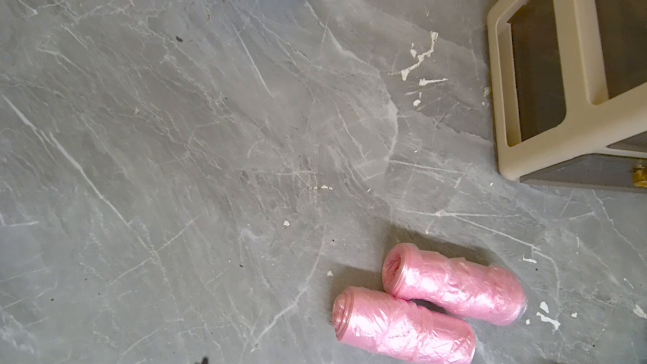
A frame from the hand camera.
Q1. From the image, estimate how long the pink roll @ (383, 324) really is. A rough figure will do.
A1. approximately 10 centimetres

